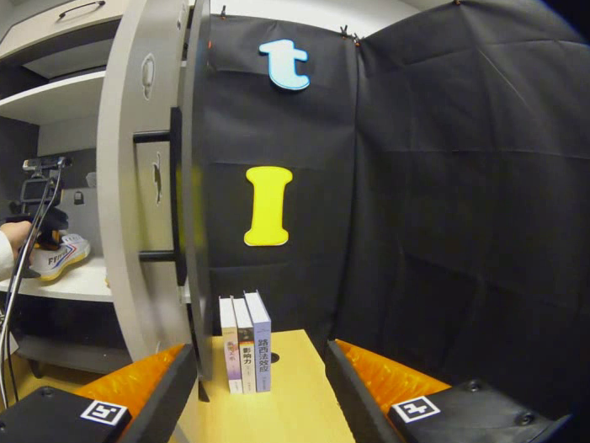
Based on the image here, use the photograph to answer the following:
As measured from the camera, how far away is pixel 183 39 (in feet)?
1.076

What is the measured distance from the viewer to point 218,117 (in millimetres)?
846

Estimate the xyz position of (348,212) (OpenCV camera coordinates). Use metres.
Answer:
(0.223, -0.041, 1.090)

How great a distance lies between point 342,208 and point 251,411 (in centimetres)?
87.5

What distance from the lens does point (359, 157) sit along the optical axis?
1051mm

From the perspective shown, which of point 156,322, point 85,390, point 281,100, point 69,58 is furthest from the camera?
point 281,100

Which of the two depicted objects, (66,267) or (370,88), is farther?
(370,88)

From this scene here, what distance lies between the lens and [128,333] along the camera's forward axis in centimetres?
15.1

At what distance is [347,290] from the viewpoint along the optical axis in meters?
1.124

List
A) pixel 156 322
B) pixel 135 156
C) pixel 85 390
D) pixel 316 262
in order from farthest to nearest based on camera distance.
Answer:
1. pixel 316 262
2. pixel 156 322
3. pixel 135 156
4. pixel 85 390

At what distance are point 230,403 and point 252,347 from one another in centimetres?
22.6

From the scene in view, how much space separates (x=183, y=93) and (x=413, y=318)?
3.186 ft

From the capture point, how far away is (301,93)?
3.087 ft

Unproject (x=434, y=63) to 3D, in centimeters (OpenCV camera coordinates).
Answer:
(49.6, -59.4, 66.8)

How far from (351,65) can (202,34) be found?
2.757 feet

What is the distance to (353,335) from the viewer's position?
42.55 inches

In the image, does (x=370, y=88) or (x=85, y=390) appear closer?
(x=85, y=390)

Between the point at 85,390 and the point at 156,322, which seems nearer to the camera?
the point at 85,390

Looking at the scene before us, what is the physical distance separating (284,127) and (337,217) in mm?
450

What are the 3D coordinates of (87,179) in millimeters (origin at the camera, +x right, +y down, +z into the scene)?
(-550, -134, 558)

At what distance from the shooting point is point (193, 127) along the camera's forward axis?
0.368 m

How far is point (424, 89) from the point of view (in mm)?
737

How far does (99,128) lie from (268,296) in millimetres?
1003
